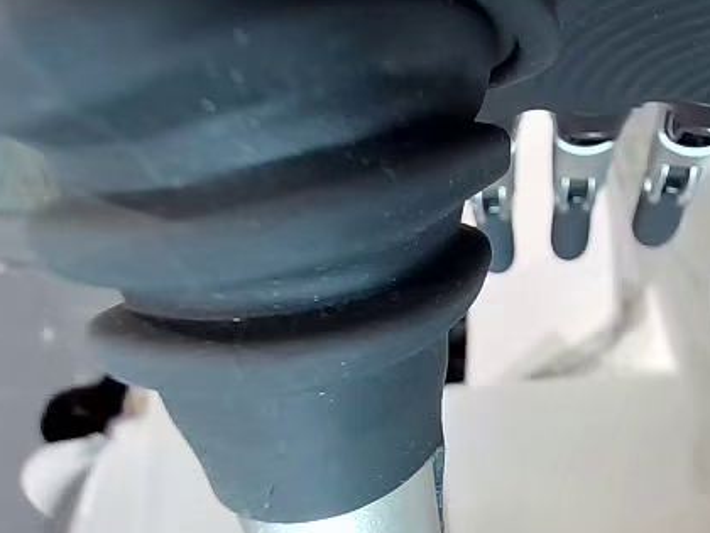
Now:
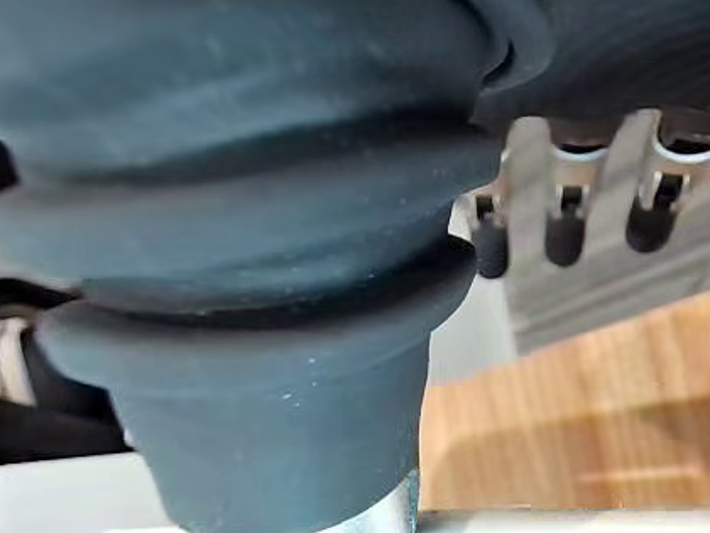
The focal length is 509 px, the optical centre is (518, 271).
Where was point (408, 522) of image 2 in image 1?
on the gripper
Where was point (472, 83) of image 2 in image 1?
on the gripper
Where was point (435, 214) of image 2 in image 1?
on the gripper
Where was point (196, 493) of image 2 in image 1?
on the gripper
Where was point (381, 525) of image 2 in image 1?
on the gripper
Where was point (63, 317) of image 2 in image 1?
on the gripper
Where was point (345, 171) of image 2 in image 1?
moved
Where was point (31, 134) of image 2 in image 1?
on the gripper
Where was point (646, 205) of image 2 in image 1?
on the gripper
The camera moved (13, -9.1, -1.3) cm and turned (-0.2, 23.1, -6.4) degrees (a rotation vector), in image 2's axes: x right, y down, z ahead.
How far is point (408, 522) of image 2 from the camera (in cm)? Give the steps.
In image 1: it moves with the camera, so can't triangulate
Depth ≈ 8.9 cm
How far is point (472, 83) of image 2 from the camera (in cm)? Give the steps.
In image 1: it moves with the camera, so can't triangulate
Depth ≈ 5.5 cm
